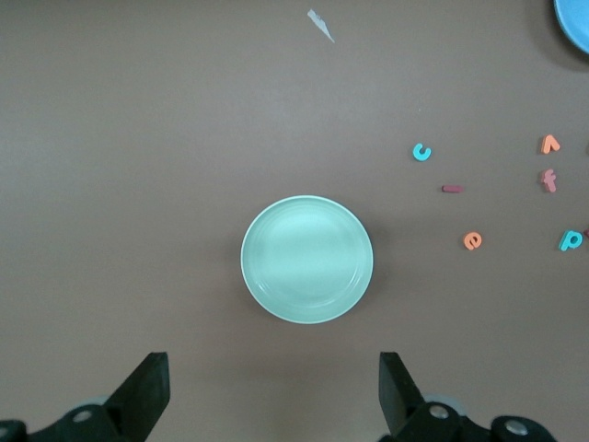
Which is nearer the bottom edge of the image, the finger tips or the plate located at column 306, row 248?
The finger tips are closer to the bottom edge than the plate located at column 306, row 248.
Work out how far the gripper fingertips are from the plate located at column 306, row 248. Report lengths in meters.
About 0.384m from the plate located at column 306, row 248.
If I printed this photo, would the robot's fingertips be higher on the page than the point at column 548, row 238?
No.
